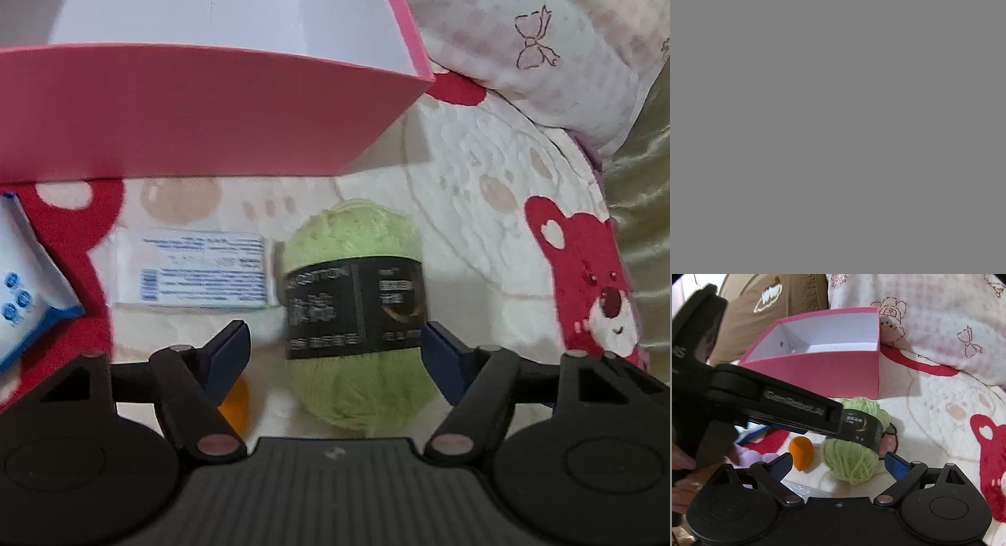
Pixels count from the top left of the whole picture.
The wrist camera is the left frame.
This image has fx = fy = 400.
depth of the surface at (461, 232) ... 29.7 centimetres
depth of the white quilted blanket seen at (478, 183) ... 32.3 centimetres
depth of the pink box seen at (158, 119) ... 15.6 centimetres
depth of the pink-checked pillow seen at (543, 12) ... 29.6 centimetres
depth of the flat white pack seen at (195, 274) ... 19.2 centimetres
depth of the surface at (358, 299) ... 17.2 centimetres
